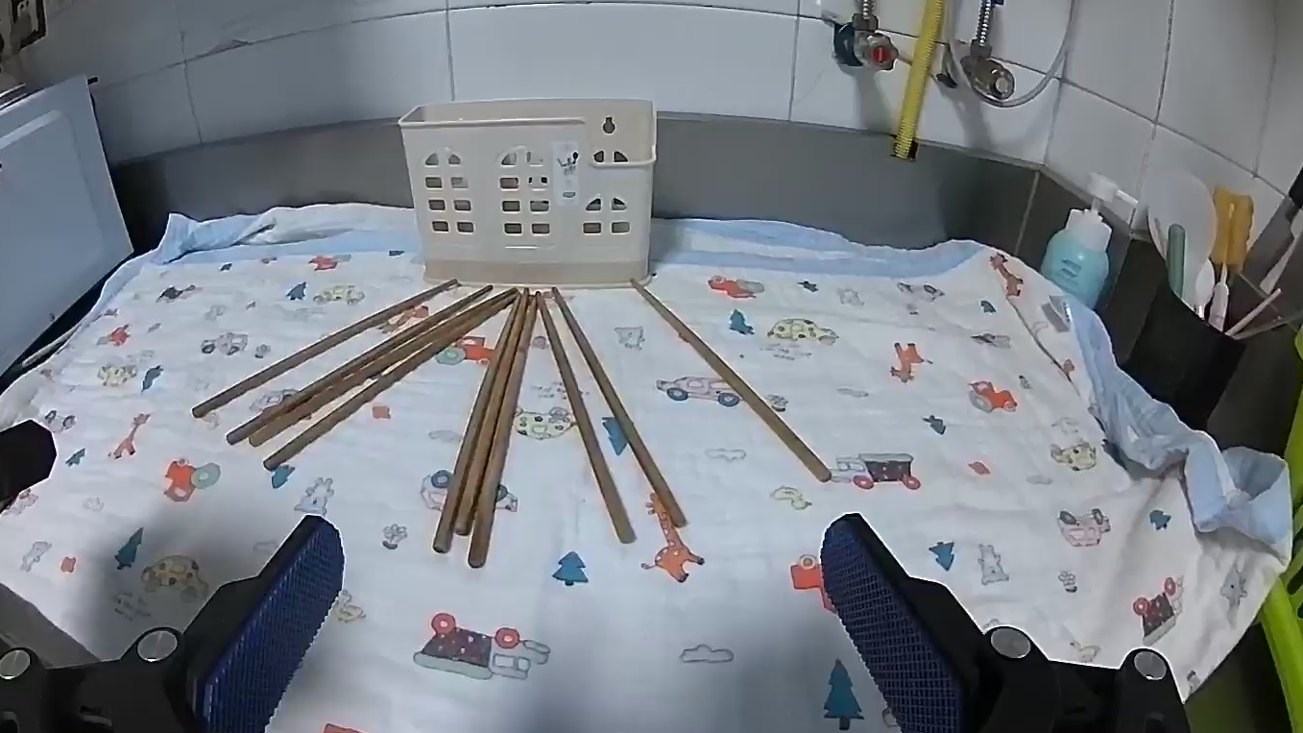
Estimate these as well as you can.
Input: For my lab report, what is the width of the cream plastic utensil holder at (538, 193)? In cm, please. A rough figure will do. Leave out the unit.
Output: 19
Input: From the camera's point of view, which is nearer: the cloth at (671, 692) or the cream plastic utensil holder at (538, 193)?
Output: cloth
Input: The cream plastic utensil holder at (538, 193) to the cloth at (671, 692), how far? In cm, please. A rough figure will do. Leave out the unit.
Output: 35
